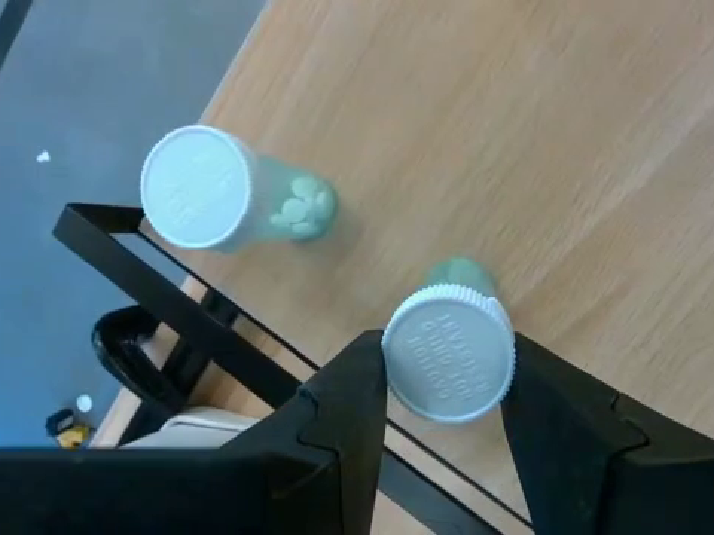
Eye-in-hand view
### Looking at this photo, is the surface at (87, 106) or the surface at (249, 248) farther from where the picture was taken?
surface at (87, 106)

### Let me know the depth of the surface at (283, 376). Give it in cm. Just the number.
13.3

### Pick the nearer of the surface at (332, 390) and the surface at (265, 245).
surface at (332, 390)

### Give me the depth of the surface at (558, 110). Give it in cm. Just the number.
13.8

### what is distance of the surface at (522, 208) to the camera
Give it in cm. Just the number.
14.3

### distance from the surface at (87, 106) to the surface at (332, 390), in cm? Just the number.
128.1

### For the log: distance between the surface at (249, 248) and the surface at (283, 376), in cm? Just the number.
5.3

